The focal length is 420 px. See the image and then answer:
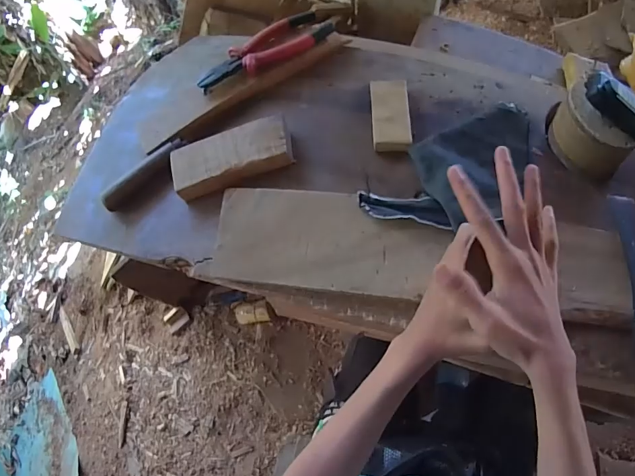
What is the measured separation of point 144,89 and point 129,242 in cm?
24.0

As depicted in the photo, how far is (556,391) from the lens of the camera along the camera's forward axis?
0.242 m

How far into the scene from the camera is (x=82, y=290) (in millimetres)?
1706

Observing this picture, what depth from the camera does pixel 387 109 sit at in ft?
1.504

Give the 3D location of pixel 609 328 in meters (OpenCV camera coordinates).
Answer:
(0.304, 0.086, 0.348)

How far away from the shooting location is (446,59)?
512 millimetres

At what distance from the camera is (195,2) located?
1.890 feet

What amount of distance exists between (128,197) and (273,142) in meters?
0.188

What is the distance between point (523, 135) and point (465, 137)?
0.080m

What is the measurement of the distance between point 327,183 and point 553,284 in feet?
0.824

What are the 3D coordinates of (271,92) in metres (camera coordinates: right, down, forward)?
(-0.058, -0.182, 0.494)

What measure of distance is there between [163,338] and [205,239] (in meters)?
0.951

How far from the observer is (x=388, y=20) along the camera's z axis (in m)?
0.740

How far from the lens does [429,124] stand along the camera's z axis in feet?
1.496

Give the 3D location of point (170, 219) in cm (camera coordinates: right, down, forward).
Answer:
(-17.0, -2.4, 46.1)

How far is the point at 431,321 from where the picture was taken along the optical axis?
325mm

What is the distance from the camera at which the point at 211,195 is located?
45.0 cm
